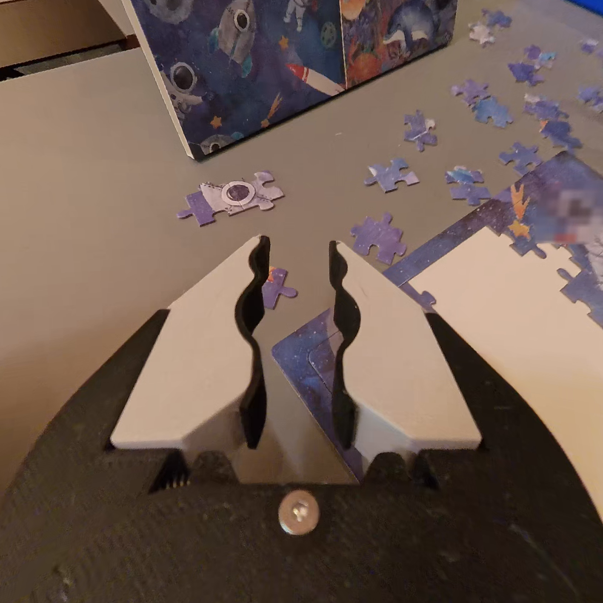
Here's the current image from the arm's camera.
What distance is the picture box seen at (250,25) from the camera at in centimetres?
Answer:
roughly 21.2 cm
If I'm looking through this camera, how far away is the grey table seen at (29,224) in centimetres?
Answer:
roughly 21.1 cm
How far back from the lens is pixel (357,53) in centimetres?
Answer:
roughly 27.2 cm
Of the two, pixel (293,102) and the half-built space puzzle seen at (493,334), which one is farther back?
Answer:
pixel (293,102)
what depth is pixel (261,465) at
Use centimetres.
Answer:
roughly 16.9 cm
